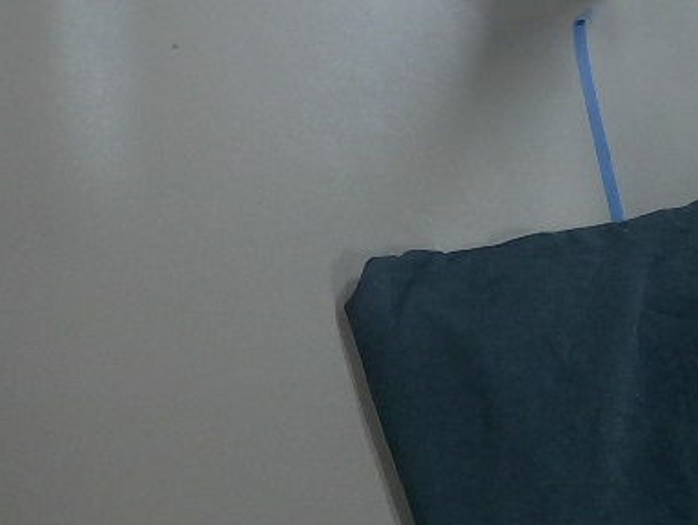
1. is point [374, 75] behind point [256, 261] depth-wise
Yes.
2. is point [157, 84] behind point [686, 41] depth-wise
No.
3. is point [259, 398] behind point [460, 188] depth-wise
No.
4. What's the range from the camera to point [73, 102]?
45.1 cm.
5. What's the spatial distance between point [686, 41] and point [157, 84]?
39.1 cm.
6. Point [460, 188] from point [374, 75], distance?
8.8 cm.
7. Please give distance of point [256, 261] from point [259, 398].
7.4 cm.
